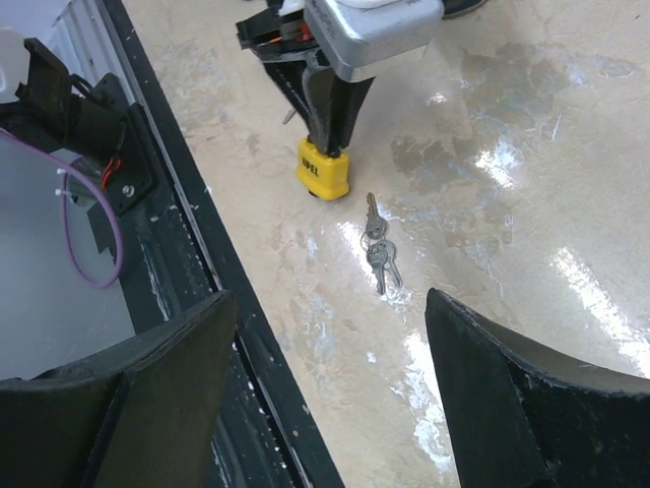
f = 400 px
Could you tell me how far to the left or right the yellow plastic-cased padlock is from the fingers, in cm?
Left: 0.8 centimetres
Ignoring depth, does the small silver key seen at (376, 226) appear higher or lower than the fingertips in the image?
Higher
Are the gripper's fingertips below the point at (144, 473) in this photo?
No
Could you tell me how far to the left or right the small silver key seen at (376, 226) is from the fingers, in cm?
Right: 3.6 centimetres
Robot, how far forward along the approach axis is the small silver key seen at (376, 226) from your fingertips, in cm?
14.3 centimetres
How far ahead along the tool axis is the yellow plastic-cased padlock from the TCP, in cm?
16.7 centimetres
